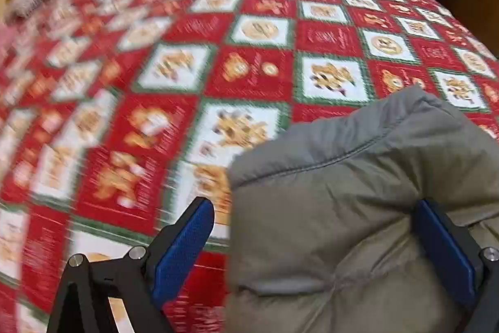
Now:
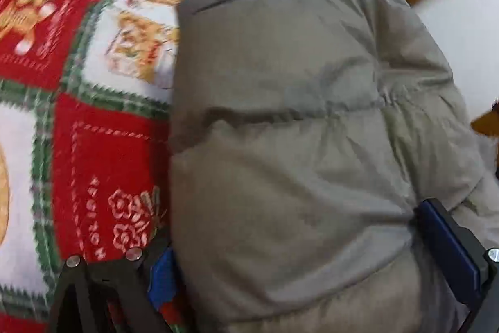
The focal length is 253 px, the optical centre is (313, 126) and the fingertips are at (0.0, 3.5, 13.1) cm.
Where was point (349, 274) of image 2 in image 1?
out of view
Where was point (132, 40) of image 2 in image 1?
[208, 189]
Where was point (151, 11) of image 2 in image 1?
[222, 156]
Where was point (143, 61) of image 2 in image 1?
[218, 207]
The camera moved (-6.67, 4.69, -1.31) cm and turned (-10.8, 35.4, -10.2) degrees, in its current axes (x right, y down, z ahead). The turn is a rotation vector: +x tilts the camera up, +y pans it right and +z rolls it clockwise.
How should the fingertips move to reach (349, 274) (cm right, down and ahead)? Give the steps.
Match in image 1: out of view, so can't triangulate
Depth by eye: about 6.3 cm
Right of the camera: about 1.0 cm
Down from the camera: about 4.3 cm
From the fingertips = (right, down, depth) - fingertips = (1.0, 4.3, 6.3) - (0.0, 3.5, 13.1) = (1.0, 0.8, -6.8) cm
Between the fingers? no
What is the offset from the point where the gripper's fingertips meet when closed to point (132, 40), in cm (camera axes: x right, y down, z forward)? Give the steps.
Match in image 1: (208, 189)
Lens distortion: too large to triangulate
Depth by eye: about 11.1 cm
Right of the camera: about -10.4 cm
Down from the camera: about -5.0 cm
From the fingertips = (right, down, depth) - fingertips = (-10.4, -5.0, 11.1) - (0.0, 3.5, 13.1) = (-10.4, -8.5, -2.0) cm
Between the fingers? no
